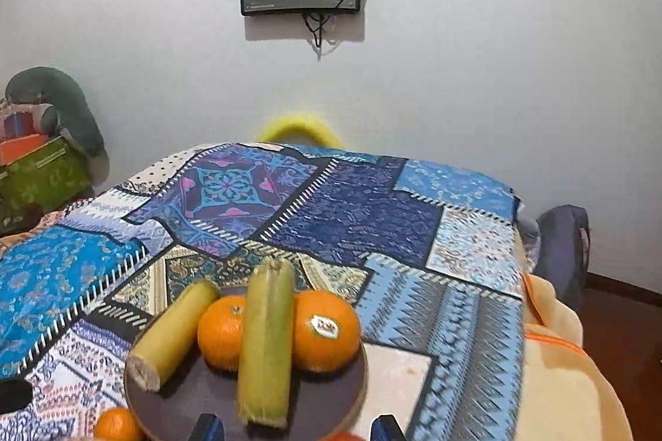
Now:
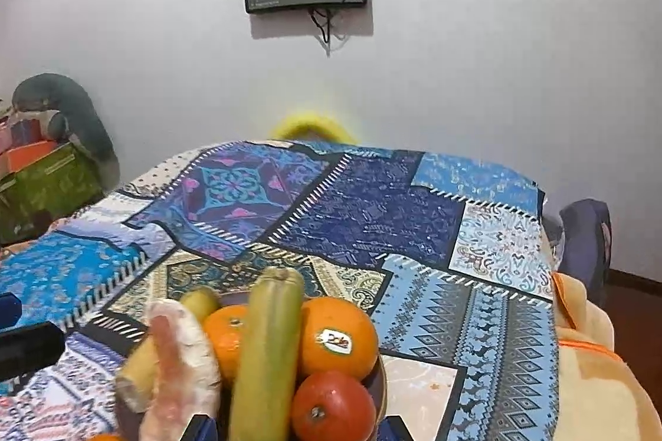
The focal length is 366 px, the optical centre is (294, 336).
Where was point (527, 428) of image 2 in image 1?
[493, 412]
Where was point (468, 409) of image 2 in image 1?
[438, 393]
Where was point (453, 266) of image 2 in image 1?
[430, 265]
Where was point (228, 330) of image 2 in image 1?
[229, 317]
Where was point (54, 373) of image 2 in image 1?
[61, 357]
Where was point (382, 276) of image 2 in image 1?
[364, 274]
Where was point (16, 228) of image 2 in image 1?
[6, 220]
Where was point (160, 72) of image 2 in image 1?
[154, 70]
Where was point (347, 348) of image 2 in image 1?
[334, 333]
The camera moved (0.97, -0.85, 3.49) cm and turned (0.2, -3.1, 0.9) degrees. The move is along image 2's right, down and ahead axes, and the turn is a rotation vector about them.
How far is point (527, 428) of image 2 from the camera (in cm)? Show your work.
Same point in image 1: (493, 412)
Lens distortion: too large to triangulate
Estimated depth ≈ 21.6 cm
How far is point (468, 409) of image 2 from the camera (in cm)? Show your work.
Same point in image 1: (438, 393)
Lens distortion: too large to triangulate
Estimated depth ≈ 23.5 cm
